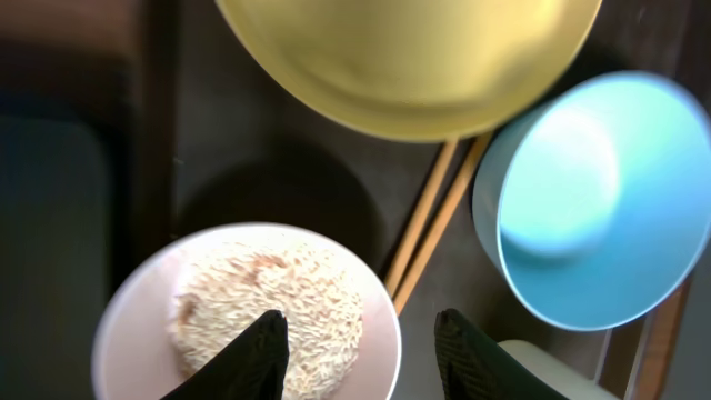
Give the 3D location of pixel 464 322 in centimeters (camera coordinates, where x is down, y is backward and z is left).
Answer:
(2.8, -8.2, -2.4)

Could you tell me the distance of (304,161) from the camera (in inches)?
7.13

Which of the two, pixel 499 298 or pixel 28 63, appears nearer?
pixel 28 63

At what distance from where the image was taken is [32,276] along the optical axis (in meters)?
0.17

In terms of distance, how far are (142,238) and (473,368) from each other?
0.17 m

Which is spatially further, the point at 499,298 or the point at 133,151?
the point at 499,298

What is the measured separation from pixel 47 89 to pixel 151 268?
0.09 meters

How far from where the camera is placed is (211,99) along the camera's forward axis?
0.550 feet

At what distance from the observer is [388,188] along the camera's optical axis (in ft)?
0.63

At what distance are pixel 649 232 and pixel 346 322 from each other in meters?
0.17

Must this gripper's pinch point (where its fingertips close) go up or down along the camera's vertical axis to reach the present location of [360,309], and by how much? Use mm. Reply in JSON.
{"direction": "down", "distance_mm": 24}

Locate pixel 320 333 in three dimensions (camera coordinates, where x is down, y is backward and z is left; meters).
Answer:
(0.068, -0.185, 0.019)

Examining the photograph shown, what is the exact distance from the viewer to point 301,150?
18.0 centimetres

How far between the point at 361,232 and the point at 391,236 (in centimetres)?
1.7

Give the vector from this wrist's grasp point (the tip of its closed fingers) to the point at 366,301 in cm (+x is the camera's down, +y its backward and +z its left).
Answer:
(1.9, -9.4, -0.5)

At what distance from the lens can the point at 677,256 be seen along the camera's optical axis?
0.18 meters

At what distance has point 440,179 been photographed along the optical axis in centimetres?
19.2

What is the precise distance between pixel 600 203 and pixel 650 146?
0.04 metres

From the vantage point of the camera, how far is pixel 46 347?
6.82 inches

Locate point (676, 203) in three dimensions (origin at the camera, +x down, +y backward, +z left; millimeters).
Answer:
(2, -182, -162)

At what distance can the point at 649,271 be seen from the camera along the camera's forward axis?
0.18 metres

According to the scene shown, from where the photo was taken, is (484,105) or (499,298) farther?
(499,298)

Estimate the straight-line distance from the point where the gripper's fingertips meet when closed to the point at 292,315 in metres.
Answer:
0.10

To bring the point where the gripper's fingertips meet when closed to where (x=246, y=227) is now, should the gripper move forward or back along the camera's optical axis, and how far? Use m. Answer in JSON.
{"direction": "forward", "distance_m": 0.072}

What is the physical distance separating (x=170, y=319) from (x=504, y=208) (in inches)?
7.22
